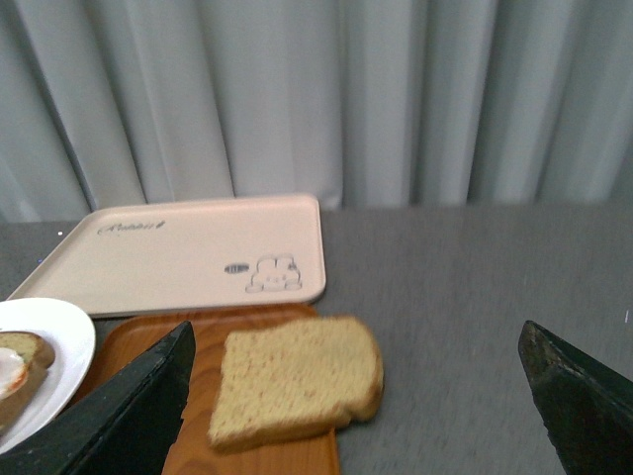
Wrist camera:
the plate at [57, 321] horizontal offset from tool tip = left: 27.6 cm
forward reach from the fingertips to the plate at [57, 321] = 23.0 cm
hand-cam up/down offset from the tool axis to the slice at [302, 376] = down: 19.4 cm
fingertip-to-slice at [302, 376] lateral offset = left: 2.1 cm
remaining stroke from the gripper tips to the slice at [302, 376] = 15.4 cm
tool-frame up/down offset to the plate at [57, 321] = down: 20.2 cm
